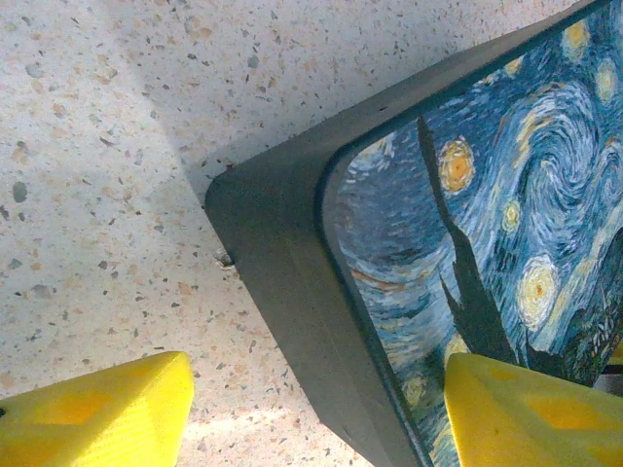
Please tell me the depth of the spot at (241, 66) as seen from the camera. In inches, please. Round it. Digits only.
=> 5
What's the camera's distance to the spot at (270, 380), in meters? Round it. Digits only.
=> 0.15
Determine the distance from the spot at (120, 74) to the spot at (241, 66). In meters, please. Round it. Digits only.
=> 0.04
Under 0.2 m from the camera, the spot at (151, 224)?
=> yes
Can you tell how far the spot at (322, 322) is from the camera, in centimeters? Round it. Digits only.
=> 9
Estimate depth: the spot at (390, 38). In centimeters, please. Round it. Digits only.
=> 17
